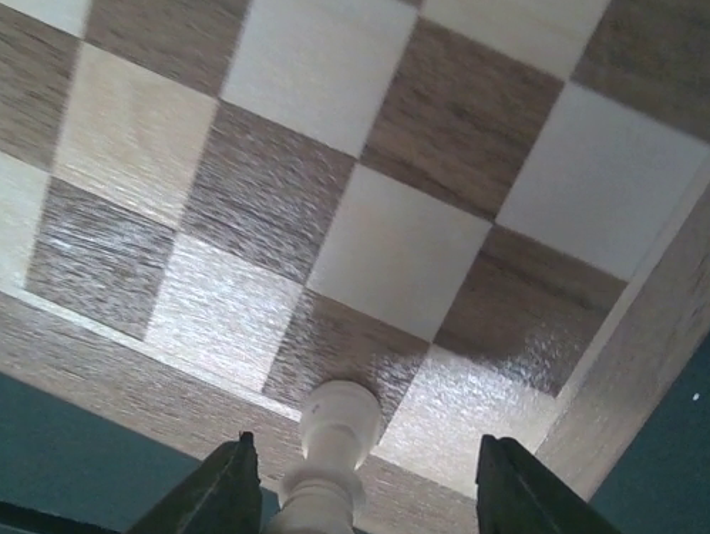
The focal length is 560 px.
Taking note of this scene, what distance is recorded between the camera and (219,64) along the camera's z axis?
111mm

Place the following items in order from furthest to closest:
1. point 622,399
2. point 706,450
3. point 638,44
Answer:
point 706,450 → point 622,399 → point 638,44

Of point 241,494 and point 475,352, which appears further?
point 475,352

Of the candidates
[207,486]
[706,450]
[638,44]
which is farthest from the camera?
[706,450]

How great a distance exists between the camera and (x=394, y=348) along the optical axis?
12.5cm

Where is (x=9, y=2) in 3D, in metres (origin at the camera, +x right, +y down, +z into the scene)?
(-0.070, -0.054, 0.112)

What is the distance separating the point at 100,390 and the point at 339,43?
3.93 inches

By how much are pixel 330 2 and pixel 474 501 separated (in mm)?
116

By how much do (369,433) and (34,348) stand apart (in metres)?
0.085

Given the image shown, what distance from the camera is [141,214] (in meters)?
0.122

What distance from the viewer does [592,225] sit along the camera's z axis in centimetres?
11.2

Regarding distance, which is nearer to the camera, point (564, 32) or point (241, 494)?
point (241, 494)

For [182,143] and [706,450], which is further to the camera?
[706,450]

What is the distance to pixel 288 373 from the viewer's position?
0.426 ft

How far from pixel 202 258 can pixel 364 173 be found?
4.1 centimetres

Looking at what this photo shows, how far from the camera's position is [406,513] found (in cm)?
13.8

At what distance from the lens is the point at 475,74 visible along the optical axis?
4.19 inches

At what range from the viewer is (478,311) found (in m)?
0.120

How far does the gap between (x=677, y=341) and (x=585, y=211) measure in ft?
0.116

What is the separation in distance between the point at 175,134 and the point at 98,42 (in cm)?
2.3

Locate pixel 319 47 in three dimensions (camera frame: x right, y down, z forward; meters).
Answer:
(-0.007, -0.042, 0.108)

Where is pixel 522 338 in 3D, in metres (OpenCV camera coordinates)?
(0.036, 0.015, 0.121)

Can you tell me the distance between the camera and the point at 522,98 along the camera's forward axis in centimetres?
10.7
